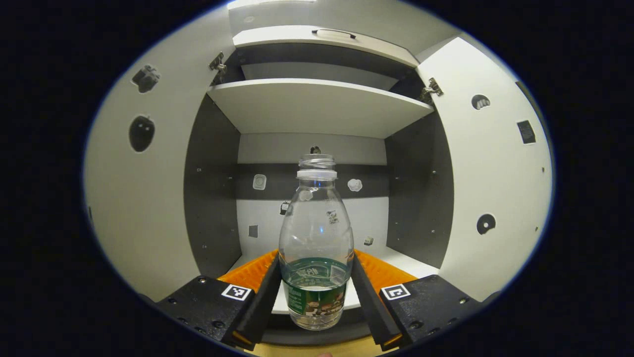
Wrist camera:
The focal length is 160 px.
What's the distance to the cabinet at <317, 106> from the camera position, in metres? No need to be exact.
0.32
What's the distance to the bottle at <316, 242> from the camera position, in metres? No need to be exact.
0.10
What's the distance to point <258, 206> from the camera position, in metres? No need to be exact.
0.43
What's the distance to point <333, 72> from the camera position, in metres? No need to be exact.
0.35
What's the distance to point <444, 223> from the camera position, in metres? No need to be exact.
0.25
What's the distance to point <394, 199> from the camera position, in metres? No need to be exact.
0.47
